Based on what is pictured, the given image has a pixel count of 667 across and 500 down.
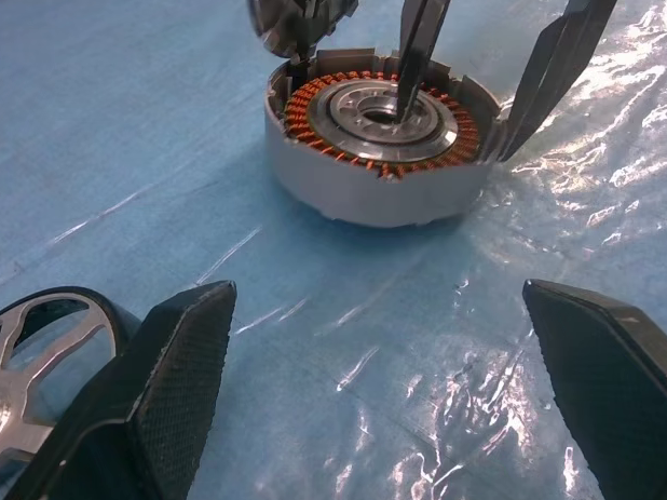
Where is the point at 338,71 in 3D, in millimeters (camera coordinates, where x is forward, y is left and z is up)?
(188, -2, 78)

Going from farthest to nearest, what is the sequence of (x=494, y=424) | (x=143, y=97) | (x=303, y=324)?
1. (x=143, y=97)
2. (x=303, y=324)
3. (x=494, y=424)

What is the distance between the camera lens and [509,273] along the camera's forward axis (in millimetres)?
161

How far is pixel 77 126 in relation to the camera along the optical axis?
0.231 m

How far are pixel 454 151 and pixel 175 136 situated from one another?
14.4 centimetres

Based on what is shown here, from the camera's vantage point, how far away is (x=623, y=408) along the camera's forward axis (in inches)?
2.67

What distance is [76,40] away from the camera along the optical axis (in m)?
0.292

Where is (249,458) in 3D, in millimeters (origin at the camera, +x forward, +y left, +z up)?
(126, 25, -63)

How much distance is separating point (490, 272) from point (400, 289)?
35 millimetres

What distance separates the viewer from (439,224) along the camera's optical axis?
174 mm

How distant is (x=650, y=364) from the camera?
6.3cm

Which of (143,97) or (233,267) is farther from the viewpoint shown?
(143,97)

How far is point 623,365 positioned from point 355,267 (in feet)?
0.344

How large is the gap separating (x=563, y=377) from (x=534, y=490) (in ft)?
0.176

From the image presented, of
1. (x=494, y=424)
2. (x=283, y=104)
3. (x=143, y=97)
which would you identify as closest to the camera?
(x=494, y=424)

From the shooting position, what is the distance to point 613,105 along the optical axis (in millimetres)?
216

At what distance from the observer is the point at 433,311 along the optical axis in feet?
0.502

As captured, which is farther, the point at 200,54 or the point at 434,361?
the point at 200,54

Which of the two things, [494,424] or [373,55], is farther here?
[373,55]

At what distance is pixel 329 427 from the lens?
13.1 cm

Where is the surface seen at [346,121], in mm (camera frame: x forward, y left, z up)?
(160, -5, 48)

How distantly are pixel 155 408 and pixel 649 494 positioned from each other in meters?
0.075

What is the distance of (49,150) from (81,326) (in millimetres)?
141
